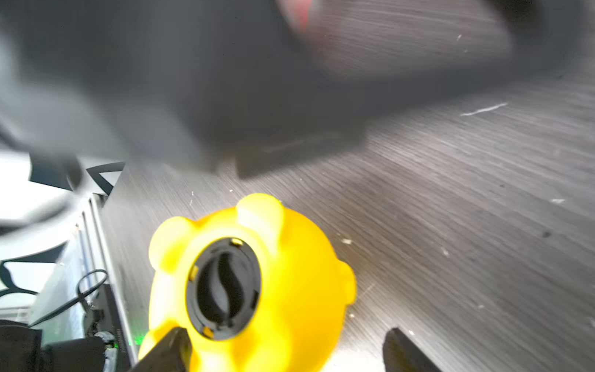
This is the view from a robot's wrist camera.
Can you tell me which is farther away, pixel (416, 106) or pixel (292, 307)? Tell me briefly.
Farther: pixel (416, 106)
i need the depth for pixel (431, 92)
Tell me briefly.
Estimated at 17.8 cm.
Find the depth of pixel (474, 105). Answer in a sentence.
It's roughly 16.0 cm from the lens.
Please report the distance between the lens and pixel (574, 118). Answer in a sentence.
It's 13.3 cm away.
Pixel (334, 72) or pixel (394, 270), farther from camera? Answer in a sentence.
I'd go with pixel (334, 72).
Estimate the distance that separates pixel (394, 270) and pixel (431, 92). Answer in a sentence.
The distance is about 11.8 cm.
